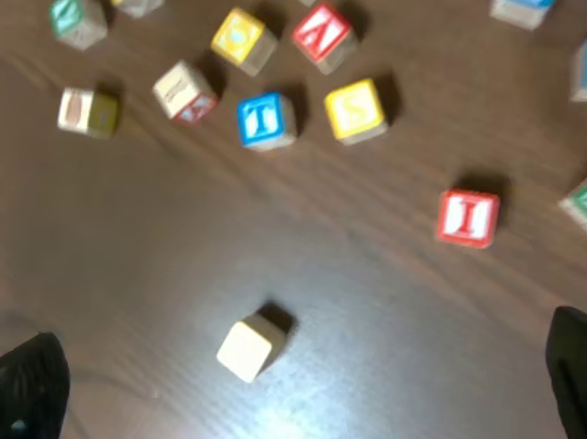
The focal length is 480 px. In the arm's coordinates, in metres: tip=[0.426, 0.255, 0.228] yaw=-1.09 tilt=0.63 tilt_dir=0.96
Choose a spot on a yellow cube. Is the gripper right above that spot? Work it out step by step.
Yellow cube: at (353, 108)
Going straight down, the gripper lands at: (406, 282)
Gap right in the image ≈ -0.027 m
Gap up in the image ≈ 0.111 m
Image right, in the arm's axes = (cos(yaw), sin(yaw)) = (cos(-1.09), sin(-1.09)) = (0.462, -0.887)
Image up, in the arm's axes = (-sin(yaw), cos(yaw)) = (0.887, 0.462)
Move = gap right × image right + gap up × image up = -0.027 × (0.462, -0.887) + 0.111 × (0.887, 0.462) = (0.086, 0.075) m
Target = tip + move = (0.426, 0.255) + (0.086, 0.075) = (0.512, 0.330) m
Distance to move = √(0.086² + 0.075²) = 0.114 m
Lined up (within 0.02 m)? 0.114 ≥ 0.02, so no
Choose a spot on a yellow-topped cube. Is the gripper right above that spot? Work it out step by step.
Yellow-topped cube: at (245, 43)
Going straight down, the gripper lands at: (406, 282)
Gap right in the image ≈ -0.101 m
Gap up in the image ≈ 0.163 m
Image right, in the arm's axes = (cos(yaw), sin(yaw)) = (cos(-1.09), sin(-1.09)) = (0.462, -0.887)
Image up, in the arm's axes = (-sin(yaw), cos(yaw)) = (0.887, 0.462)
Move = gap right × image right + gap up × image up = -0.101 × (0.462, -0.887) + 0.163 × (0.887, 0.462) = (0.098, 0.165) m
Target = tip + move = (0.426, 0.255) + (0.098, 0.165) = (0.524, 0.420) m
Distance to move = √(0.098² + 0.165²) = 0.192 m
Lined up (within 0.02 m)? 0.192 ≥ 0.02, so no
